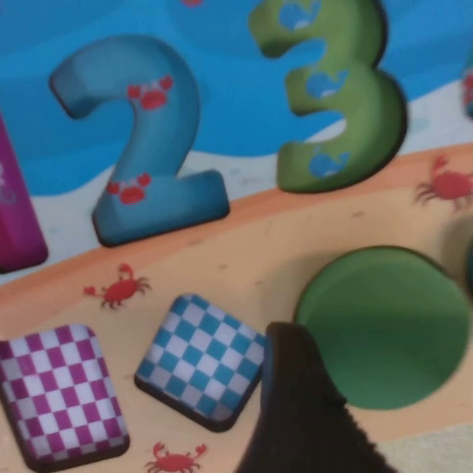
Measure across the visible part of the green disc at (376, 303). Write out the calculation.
Physical size ~ 3.2 cm
Edges: (345, 254), (432, 391)
Apparent size = sqrt((432 - 345)**2 + (391 - 254)**2) = 162 px
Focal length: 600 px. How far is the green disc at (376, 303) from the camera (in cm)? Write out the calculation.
Distance from the camera = focal length * physical size / apparent size = 600 * 3.2 / 162 = 11.9 cm
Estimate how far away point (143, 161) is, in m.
0.118
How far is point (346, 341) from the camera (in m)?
0.117
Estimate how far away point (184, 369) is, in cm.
13.0
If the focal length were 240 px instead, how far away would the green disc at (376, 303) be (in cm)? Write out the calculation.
Distance from the camera = focal length * physical size / apparent size = 240 * 3.2 / 162 = 4.7 cm
